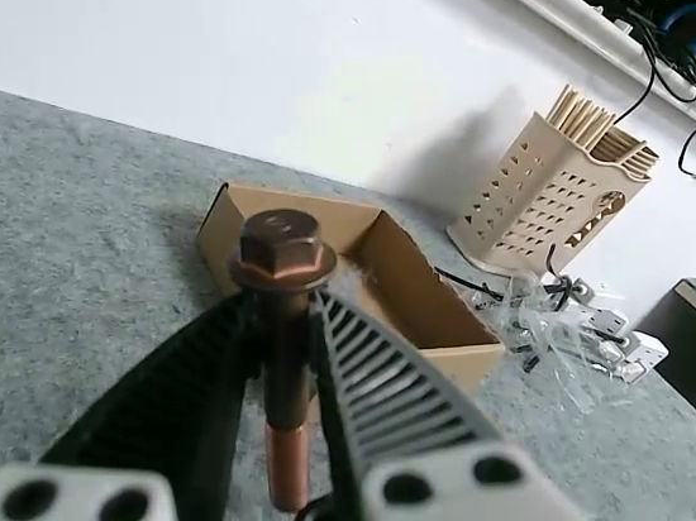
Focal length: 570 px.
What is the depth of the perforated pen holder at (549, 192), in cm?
59.3
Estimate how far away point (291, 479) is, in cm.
13.8
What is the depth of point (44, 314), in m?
0.279
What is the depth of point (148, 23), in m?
0.442
